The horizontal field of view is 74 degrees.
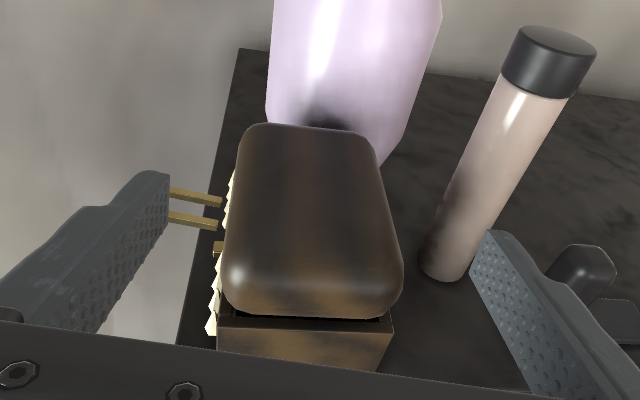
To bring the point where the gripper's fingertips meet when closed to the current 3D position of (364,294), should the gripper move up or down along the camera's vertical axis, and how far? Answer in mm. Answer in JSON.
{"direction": "down", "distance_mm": 27}

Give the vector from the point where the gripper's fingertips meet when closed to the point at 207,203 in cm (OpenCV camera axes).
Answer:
(-5.8, -0.8, 5.6)

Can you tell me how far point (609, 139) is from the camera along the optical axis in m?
0.462

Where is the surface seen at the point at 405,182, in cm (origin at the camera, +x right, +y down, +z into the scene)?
(6.9, -1.4, 34.4)

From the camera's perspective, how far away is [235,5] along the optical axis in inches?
18.92

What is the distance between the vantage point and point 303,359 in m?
0.193

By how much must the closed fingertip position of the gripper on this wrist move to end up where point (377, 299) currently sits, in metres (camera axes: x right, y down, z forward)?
(0.019, 0.029, 0.013)

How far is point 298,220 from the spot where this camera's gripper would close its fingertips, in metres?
0.024

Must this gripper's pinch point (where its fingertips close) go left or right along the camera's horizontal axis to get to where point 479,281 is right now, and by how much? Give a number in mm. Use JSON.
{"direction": "right", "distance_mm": 53}

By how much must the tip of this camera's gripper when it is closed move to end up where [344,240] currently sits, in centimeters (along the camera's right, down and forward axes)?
(0.7, 0.7, 1.7)

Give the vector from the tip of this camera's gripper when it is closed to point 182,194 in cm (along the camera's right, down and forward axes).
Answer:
(-6.8, -1.2, 5.2)

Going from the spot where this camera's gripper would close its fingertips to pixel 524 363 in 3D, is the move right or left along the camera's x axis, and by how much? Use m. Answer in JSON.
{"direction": "right", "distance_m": 0.053}

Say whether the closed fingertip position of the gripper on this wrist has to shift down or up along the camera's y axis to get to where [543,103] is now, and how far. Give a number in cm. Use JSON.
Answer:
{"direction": "up", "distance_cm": 5.2}

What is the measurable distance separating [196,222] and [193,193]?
0.019 m

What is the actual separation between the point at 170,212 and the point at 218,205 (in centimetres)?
2.4

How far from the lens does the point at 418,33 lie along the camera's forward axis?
0.749 ft

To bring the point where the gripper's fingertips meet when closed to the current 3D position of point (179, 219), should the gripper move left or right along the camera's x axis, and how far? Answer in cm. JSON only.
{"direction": "left", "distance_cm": 6.6}

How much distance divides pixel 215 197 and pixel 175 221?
24 millimetres

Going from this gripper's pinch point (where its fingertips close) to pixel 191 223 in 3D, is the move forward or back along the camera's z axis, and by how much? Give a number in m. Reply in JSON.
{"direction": "forward", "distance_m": 0.042}

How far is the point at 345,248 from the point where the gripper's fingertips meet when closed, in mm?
18
